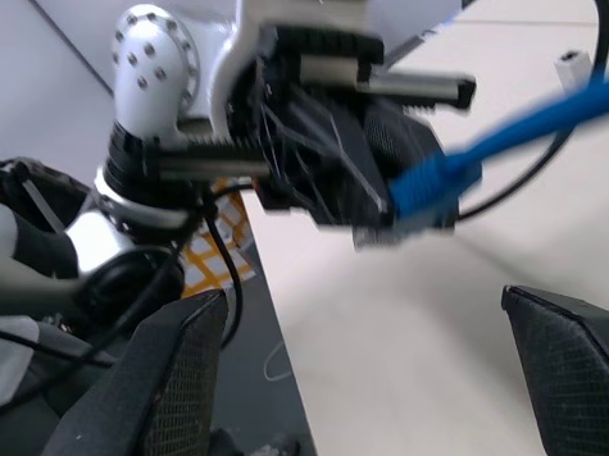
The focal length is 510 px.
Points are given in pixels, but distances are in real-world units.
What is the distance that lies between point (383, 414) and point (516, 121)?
21.7 centimetres

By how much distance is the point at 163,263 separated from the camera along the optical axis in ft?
1.08

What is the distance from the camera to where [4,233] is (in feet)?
0.97

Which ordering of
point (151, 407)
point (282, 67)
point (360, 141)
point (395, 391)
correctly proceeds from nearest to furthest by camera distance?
point (151, 407) → point (360, 141) → point (282, 67) → point (395, 391)

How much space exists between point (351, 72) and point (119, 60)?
159 millimetres

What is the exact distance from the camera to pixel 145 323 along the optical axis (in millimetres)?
77

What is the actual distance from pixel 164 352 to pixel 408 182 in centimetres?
5.6

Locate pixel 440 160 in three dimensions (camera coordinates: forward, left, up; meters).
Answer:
(0.094, -0.025, 0.012)

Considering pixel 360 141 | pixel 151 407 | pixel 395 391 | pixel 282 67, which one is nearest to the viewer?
pixel 151 407

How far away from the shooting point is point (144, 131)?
0.28m

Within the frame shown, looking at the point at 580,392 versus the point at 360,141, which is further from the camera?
the point at 360,141

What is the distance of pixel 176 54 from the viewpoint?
0.26 m

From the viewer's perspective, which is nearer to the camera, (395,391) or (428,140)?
(428,140)

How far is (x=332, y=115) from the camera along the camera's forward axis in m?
0.13

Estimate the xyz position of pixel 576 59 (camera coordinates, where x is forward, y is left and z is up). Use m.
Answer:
(0.355, -0.191, 0.118)

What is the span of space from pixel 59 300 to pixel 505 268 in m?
0.28

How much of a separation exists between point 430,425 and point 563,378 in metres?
0.18

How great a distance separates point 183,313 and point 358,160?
0.169 feet

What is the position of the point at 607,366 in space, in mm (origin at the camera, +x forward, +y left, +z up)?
(66, -41, -19)

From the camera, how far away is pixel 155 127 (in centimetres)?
27.7

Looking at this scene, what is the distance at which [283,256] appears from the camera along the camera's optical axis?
17.98 inches

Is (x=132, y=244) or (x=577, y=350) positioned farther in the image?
(x=132, y=244)

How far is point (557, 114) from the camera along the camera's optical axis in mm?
75
